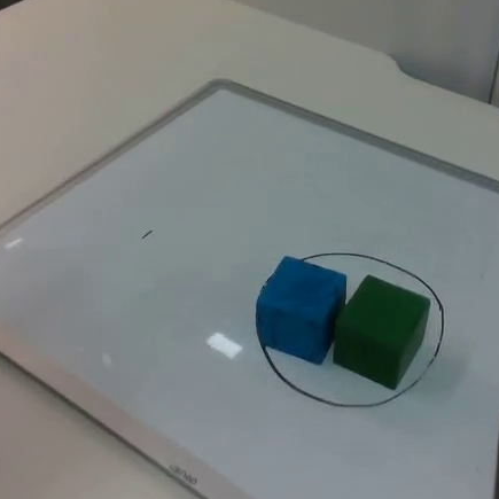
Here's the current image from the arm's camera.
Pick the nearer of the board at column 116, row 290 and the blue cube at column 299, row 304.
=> the blue cube
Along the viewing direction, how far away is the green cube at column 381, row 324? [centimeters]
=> 46.5 cm
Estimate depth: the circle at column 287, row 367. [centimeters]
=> 50.6 cm
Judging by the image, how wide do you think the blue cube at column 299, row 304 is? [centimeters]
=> 5.4 cm
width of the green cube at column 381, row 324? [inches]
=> 2.4 in
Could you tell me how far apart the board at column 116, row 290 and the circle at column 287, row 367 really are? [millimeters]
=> 159 mm
